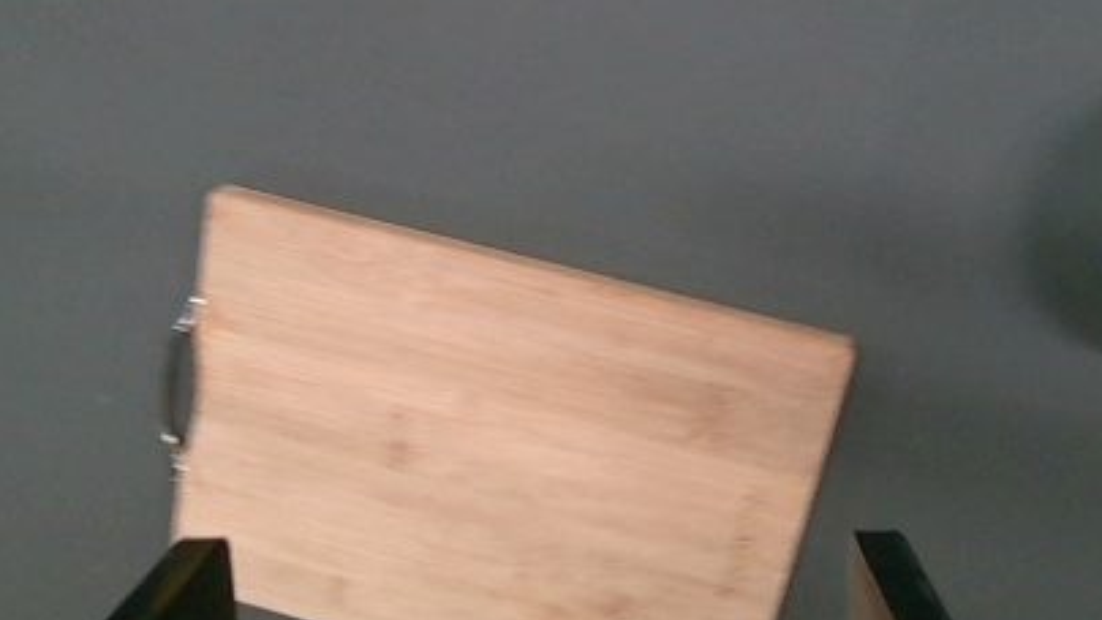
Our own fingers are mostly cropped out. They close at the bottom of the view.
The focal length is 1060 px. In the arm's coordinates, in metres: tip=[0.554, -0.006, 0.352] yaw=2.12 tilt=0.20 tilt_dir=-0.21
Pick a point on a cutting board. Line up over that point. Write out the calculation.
Cutting board: at (480, 458)
Going straight down, the gripper lands at: (692, 163)
Error right in the image ~ -0.111 m
Error up in the image ~ -0.156 m
Image right, in the arm's axes = (cos(yaw), sin(yaw)) = (cos(2.12), sin(2.12)) = (-0.522, 0.853)
Image up, in the arm's axes = (-sin(yaw), cos(yaw)) = (-0.853, -0.522)
Move = error right * image right + error up * image up = -0.111 * (-0.522, 0.853) + (-0.156) * (-0.853, -0.522) = (0.191, -0.013) m
Goal = tip + move = (0.554, -0.006) + (0.191, -0.013) = (0.745, -0.019) m
Distance to move = sqrt(0.191**2 + (-0.013)**2) = 0.191 m
Already lined up (within 0.02 m)? 0.191 >= 0.02, so no
